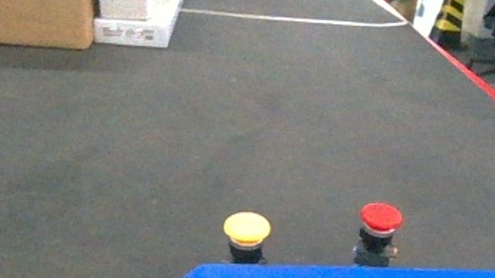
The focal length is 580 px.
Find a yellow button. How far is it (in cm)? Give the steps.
Position in the image: (246, 229)
Edge pixels: (224, 229), (270, 229)
Apparent span = 270 − 224 = 46 px
Physical span ≈ 3.8 cm
Depth = focal length × physical span / apparent span = 580 × 3.8 / 46 = 47.9 cm
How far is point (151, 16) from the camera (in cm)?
114.2
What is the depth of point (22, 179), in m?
0.67
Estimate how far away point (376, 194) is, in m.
0.73
